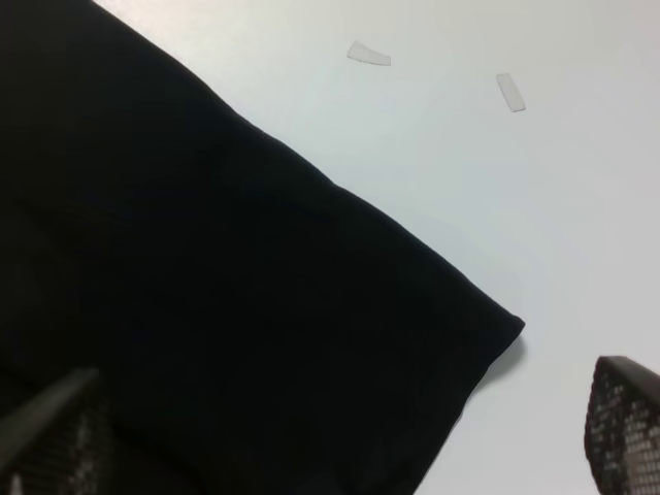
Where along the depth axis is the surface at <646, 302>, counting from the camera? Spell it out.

forty-three centimetres

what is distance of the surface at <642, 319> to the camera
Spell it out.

forty-two centimetres

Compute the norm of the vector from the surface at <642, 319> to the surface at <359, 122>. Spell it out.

twenty-three centimetres

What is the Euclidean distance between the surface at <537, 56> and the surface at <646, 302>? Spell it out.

nineteen centimetres

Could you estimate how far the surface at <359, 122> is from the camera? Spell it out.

forty-four centimetres

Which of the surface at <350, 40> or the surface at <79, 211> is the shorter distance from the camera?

the surface at <79, 211>

